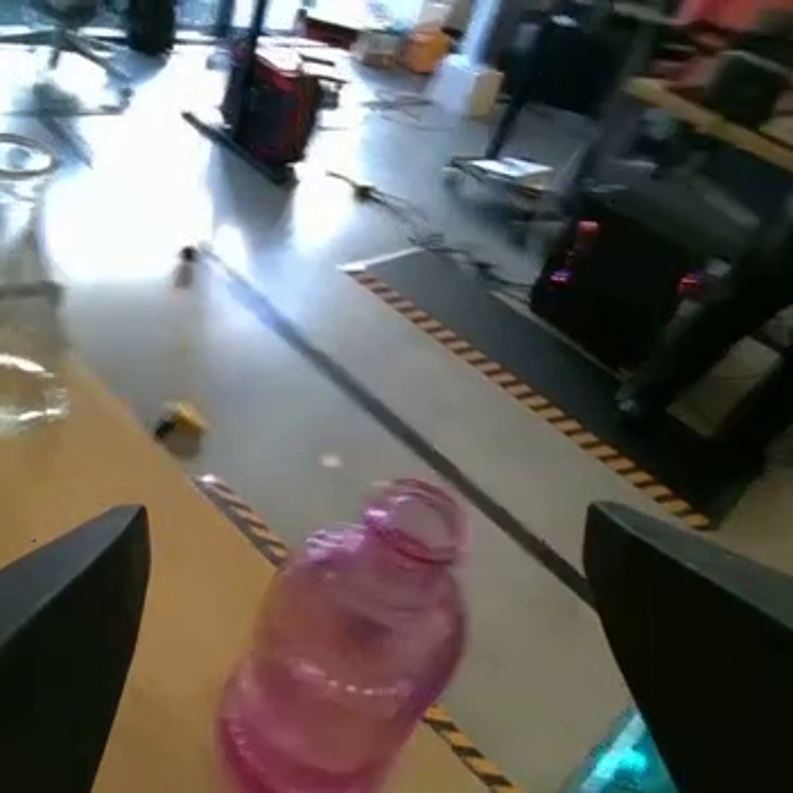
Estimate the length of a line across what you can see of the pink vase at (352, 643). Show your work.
Physical size ≈ 5.7 cm
Endpoints: (267, 601), (441, 688)
Size in pixels = √((441 − 267)² + (688 − 601)²) = 195 px
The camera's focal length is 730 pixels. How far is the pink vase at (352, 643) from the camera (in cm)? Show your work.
Depth = focal length × physical size ÷ size in pixels = 730 × 5.7 ÷ 195 = 21.3 cm
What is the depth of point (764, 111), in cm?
231.8
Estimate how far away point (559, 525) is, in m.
1.94
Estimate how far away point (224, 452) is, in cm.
180.8
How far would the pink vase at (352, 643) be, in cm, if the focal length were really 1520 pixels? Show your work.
Depth = focal length × physical size ÷ size in pixels = 1520 × 5.7 ÷ 195 = 44.4 cm
